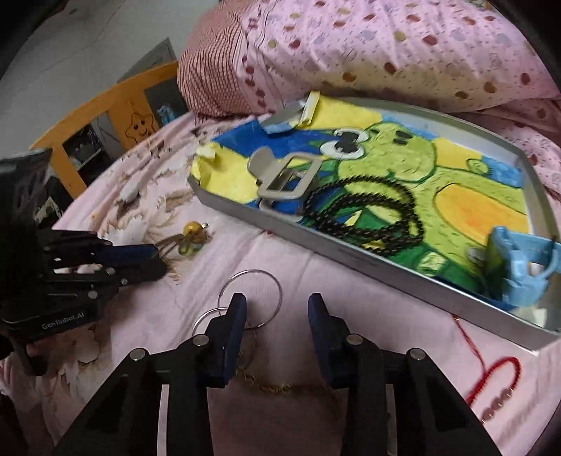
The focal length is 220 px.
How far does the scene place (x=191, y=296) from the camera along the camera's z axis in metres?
0.14

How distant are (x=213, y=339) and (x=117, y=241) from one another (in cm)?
23.1

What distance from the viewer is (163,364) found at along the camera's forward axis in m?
0.07

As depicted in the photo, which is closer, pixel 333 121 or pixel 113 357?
pixel 113 357

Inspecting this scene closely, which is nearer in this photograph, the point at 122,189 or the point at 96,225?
the point at 96,225

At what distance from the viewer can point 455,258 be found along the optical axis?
0.11m

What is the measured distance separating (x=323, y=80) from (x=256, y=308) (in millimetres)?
307

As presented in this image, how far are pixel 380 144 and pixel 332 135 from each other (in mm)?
67

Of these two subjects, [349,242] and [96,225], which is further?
[96,225]

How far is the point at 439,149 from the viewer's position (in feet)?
0.60

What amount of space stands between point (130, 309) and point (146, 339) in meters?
0.04

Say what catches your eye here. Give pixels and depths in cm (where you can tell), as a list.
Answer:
- red cord [498,379]
- wooden bed rail [105,102]
- gold chain [277,388]
- grey clip [284,179]: 17.6 cm
- blue clip [519,267]
- black bead necklace [368,225]

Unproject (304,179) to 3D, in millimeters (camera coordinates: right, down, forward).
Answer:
(21, -48, 154)

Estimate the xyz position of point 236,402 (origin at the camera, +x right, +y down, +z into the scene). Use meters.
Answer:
(-0.022, 0.085, 0.092)

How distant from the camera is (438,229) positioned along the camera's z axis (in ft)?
0.42

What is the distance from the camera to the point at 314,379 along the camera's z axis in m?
0.09

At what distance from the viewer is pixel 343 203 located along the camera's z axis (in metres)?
0.17

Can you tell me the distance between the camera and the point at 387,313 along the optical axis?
106 millimetres
